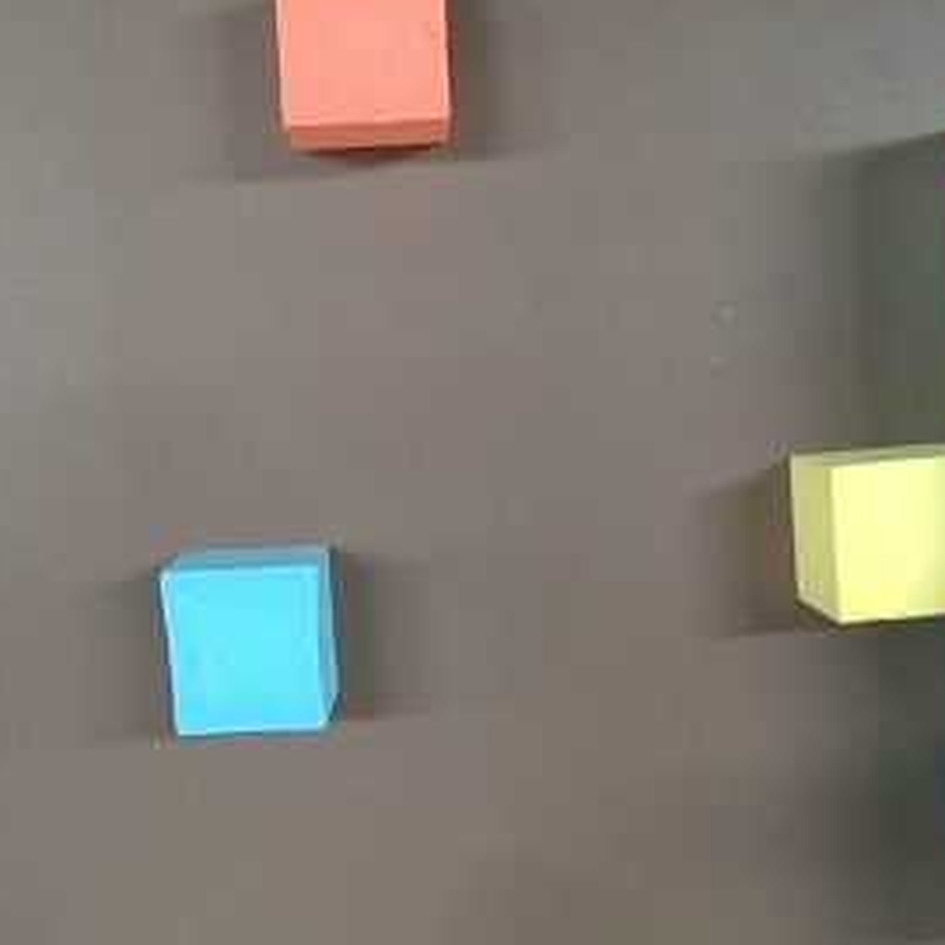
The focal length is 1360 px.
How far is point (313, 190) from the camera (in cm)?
53.8
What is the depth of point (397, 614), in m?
0.567
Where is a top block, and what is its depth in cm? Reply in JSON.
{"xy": [355, 1], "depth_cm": 47.2}
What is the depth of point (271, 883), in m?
0.586
